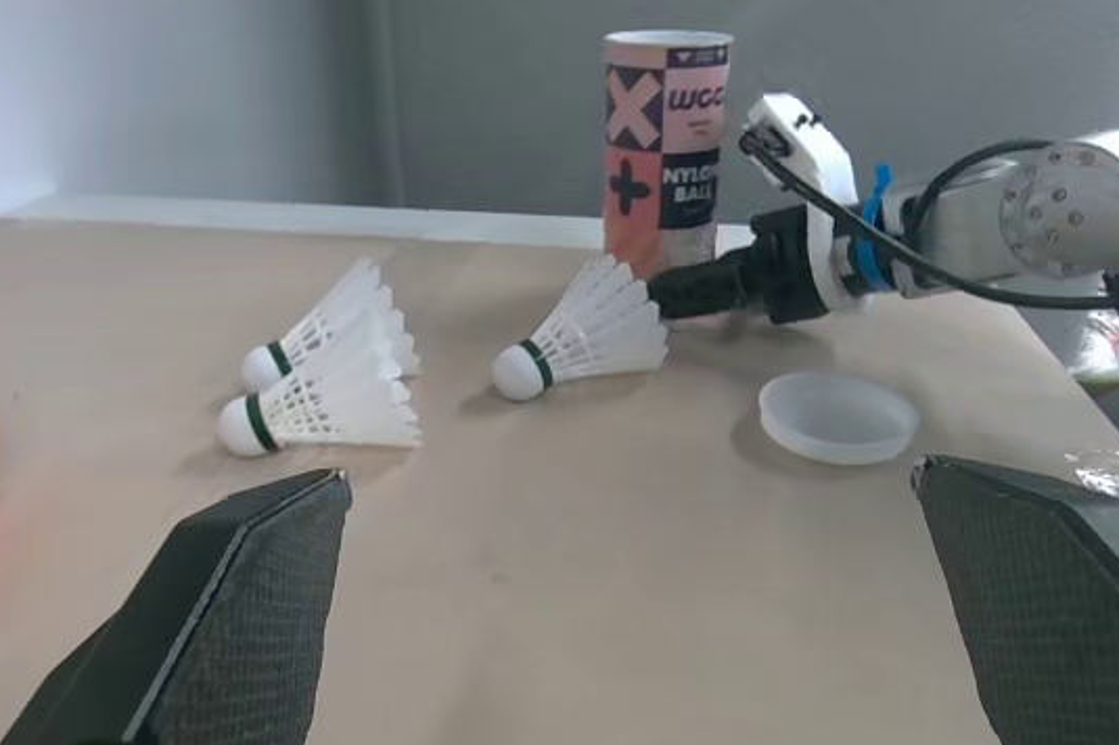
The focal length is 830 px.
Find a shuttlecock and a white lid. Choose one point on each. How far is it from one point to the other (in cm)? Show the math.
Shuttlecock: pixel (601, 329), depth: about 39.7 cm
White lid: pixel (829, 415), depth: about 36.3 cm
Offset across the image: about 10.8 cm
Depth offset = 39.7 - 36.3 = 3.4 cm
Straight-line distance = sqrt(offset across the image^2 + depth offset^2) = sqrt(10.8^2 + 3.4^2) = 11.3 cm
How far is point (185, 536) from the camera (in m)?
0.074
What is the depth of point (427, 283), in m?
0.533
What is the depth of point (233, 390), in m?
0.389
